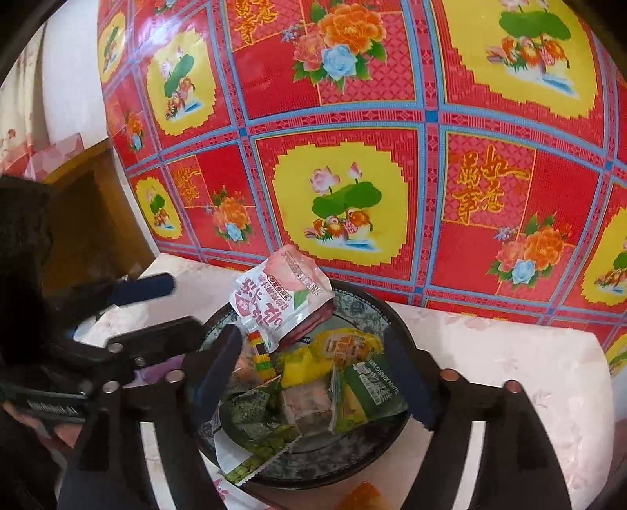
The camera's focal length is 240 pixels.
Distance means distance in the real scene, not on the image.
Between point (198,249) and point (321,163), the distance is 0.239m.
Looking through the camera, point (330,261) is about 0.230m away.
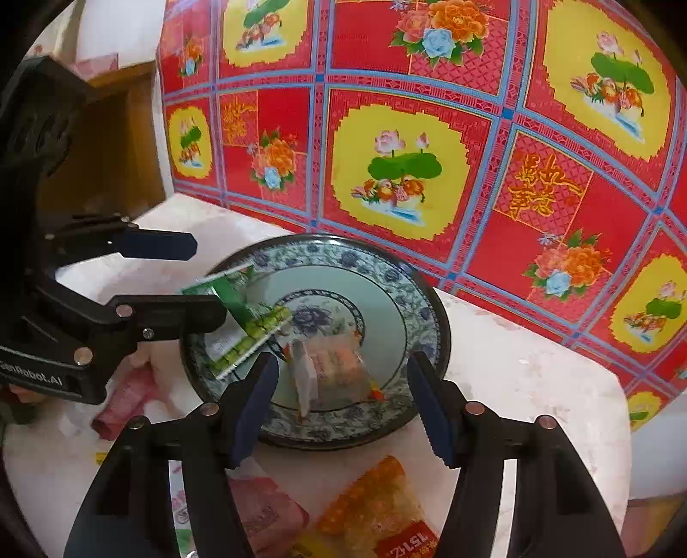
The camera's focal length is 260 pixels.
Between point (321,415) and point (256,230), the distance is 0.201m.
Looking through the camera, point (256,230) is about 0.261m away.
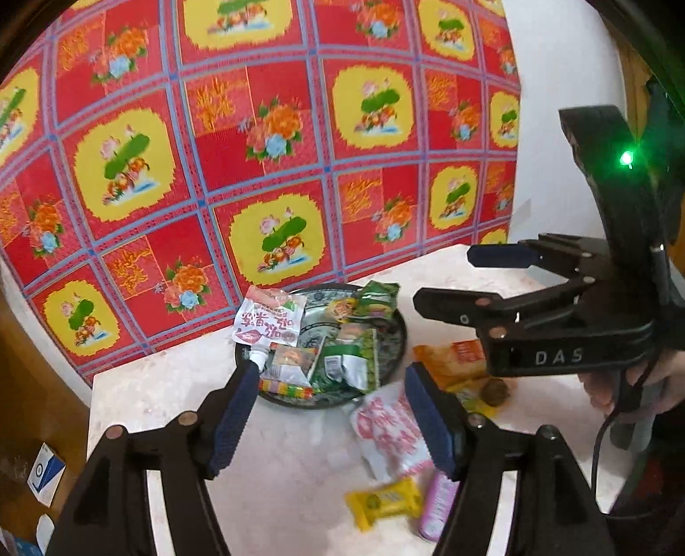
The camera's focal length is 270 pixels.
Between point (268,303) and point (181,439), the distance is 0.225m.
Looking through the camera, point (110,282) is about 0.232m away.
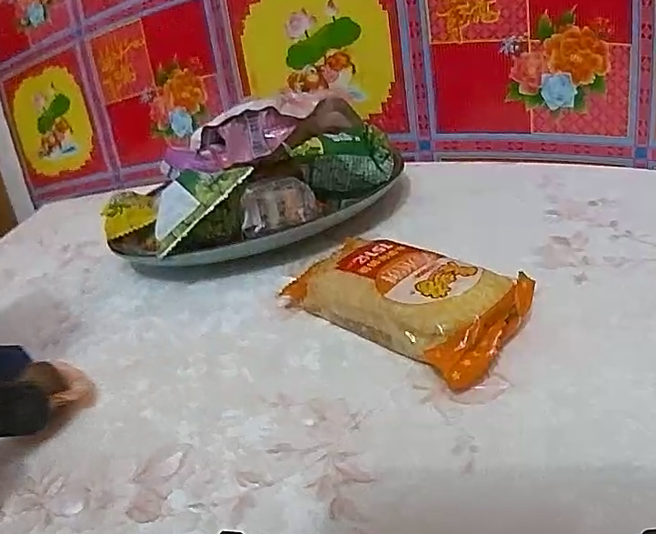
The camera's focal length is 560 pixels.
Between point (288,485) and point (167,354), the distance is 0.096m.
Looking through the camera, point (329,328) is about 0.210m away.
